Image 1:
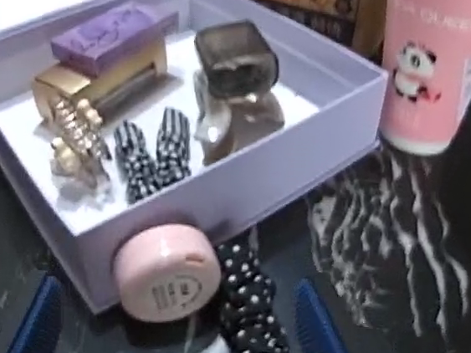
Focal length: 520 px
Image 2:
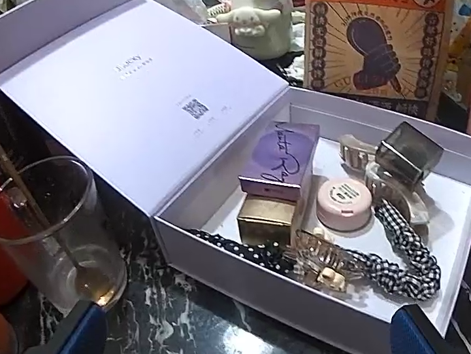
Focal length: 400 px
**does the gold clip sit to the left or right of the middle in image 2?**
right

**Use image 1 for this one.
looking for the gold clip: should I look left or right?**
left

